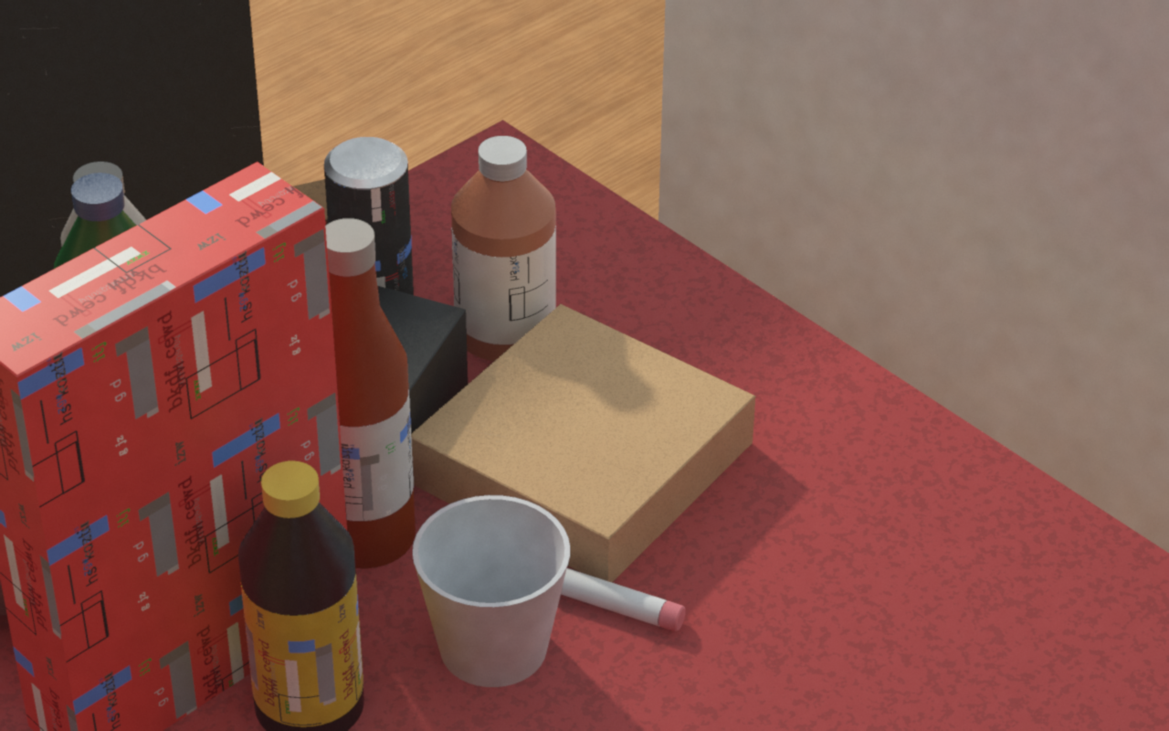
The distance from the camera to pixel (468,68) is 3.1 metres.
The distance from the camera to the bottle @ (502,249) is 1.7 metres.
The distance from the camera to the box @ (158,448) is 1.4 metres.
The distance from the camera to pixel (483,499) is 1.6 metres.
The distance from the camera to pixel (173,446) is 1.4 metres.
The distance from the camera to pixel (189,667) is 1.5 metres.
